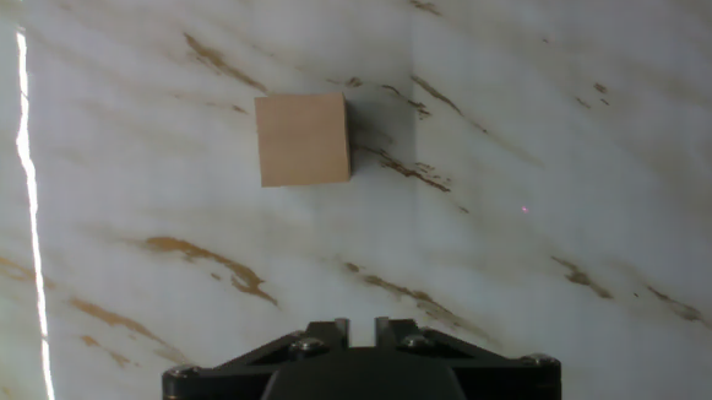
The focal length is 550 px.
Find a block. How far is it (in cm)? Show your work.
Pixel: (302, 119)
Opposite edges: (299, 95), (306, 184)
Size in pixels = √((306 - 299)² + (184 - 95)²) = 89 px
Physical size ≈ 5.7 cm
Depth = focal length · physical size / size in pixels = 550 · 5.7 / 89 = 35.2 cm
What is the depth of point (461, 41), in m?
0.408
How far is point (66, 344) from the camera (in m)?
0.419
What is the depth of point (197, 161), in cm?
41.2
